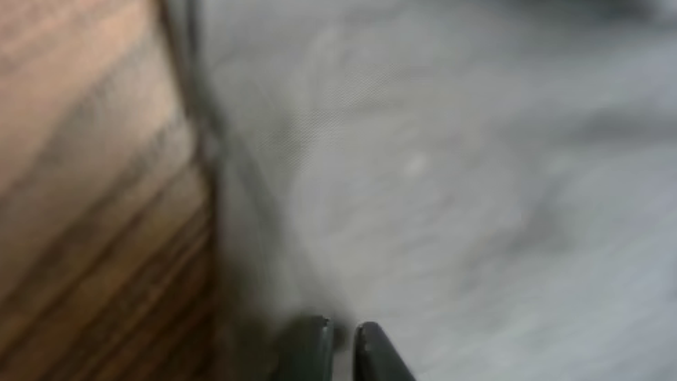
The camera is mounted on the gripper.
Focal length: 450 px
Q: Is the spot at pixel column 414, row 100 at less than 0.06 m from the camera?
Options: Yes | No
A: No
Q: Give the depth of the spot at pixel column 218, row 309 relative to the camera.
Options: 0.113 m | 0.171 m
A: 0.113 m
